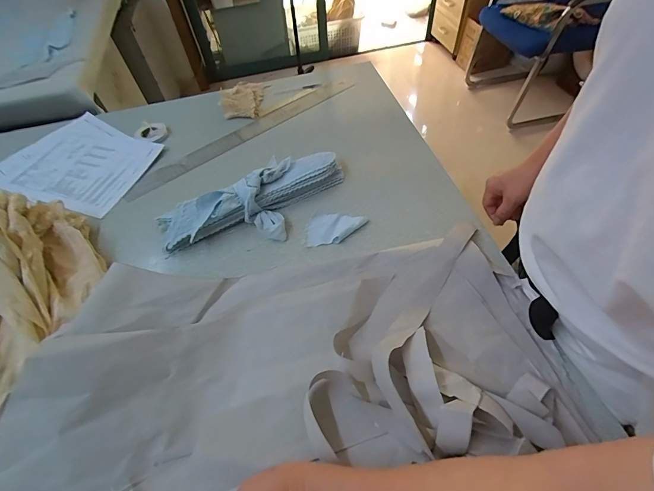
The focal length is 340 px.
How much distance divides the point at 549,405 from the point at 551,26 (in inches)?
74.72

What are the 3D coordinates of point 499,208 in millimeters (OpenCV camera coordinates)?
(288, -61, 560)

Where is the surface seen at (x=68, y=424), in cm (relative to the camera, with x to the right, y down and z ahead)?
(-29.5, 20.4, 38.3)

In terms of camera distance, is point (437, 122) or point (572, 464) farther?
point (437, 122)

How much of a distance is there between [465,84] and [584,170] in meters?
2.502

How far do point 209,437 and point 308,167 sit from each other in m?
0.452

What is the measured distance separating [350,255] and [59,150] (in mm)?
716

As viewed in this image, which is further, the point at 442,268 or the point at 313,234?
the point at 313,234

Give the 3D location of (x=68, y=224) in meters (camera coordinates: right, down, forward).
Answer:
(-0.441, -0.035, 0.573)

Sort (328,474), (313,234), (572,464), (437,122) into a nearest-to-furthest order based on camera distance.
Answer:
(572,464) < (328,474) < (313,234) < (437,122)

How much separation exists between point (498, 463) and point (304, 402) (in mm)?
227

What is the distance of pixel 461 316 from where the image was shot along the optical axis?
474mm

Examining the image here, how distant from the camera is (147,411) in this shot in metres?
0.408

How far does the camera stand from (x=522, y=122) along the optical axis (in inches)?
77.09

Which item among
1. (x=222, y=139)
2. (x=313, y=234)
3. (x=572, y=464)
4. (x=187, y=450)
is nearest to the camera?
(x=572, y=464)

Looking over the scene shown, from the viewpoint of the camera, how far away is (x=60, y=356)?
1.307 feet

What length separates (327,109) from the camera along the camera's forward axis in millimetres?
838

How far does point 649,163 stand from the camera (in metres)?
0.201

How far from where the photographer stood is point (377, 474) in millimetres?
312

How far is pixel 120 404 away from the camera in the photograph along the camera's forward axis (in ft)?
1.318

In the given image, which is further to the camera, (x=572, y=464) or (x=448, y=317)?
(x=448, y=317)

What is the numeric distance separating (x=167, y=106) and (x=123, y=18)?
2.793ft

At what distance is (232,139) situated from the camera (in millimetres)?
760
